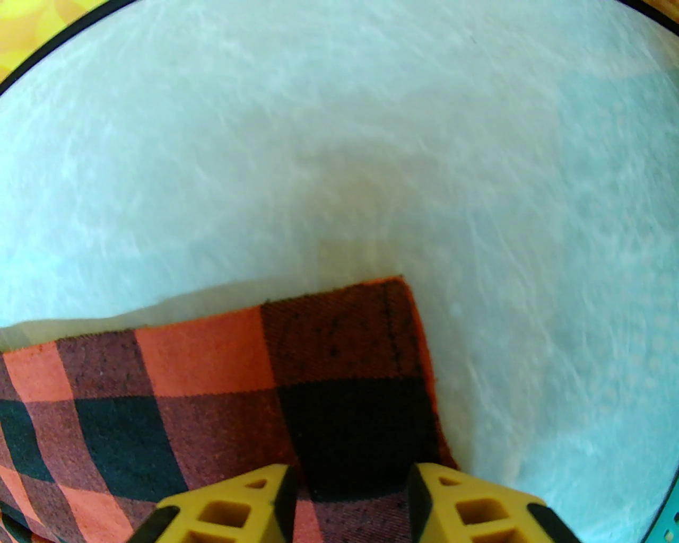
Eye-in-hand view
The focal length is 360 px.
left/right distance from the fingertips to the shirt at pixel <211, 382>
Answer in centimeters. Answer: Left by 3.5 centimetres
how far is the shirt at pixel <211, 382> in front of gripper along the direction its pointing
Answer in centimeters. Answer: 0.8 centimetres
